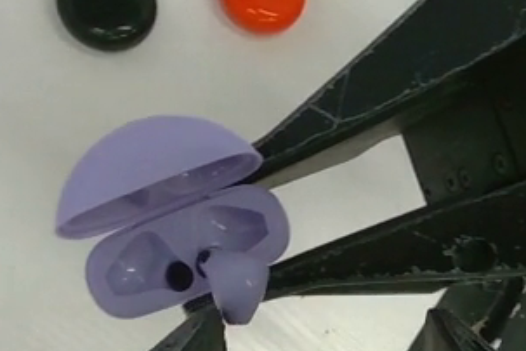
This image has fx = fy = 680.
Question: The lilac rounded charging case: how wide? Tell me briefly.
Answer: Just about 4.9 centimetres.

